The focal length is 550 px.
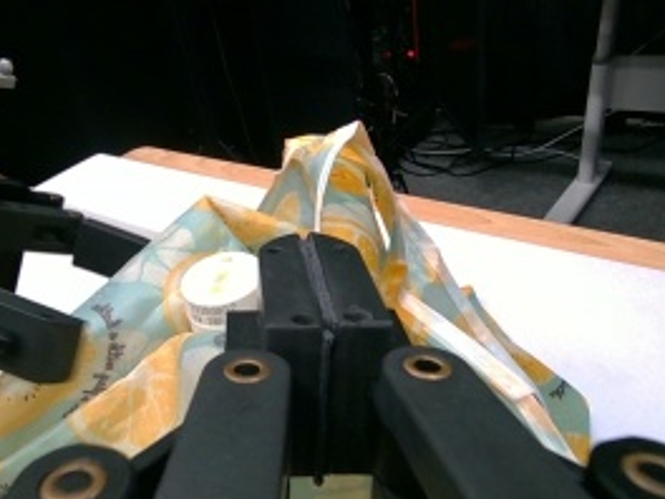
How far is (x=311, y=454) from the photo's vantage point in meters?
0.082

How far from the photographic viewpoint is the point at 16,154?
4.035 ft

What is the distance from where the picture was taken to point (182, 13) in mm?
1478

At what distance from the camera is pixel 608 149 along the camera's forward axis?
6.273 ft

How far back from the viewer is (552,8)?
185.7 cm

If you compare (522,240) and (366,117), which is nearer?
(522,240)

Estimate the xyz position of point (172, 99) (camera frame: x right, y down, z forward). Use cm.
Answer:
(-48.5, -45.5, 160.2)

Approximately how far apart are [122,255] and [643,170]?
186.3 centimetres

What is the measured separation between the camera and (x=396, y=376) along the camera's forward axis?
71 mm

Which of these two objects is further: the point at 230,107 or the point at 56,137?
the point at 230,107

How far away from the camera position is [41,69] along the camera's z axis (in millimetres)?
1235

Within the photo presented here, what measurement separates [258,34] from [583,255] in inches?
55.41

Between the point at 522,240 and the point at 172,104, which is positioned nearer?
the point at 522,240

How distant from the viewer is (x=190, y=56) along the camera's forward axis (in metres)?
1.535

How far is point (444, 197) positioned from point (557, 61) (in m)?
0.640

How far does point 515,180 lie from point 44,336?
1.833m

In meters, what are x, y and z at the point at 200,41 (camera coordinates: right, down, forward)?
(-0.385, -0.604, 1.541)

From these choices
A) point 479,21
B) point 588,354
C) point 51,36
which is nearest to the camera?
point 588,354

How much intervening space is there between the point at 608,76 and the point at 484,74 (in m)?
0.319

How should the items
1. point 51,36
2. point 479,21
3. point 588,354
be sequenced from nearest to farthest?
point 588,354
point 51,36
point 479,21

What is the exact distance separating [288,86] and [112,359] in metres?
1.625

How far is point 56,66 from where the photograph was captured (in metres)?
1.266

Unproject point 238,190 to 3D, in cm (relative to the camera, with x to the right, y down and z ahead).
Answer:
(-10.7, -6.6, 60.3)
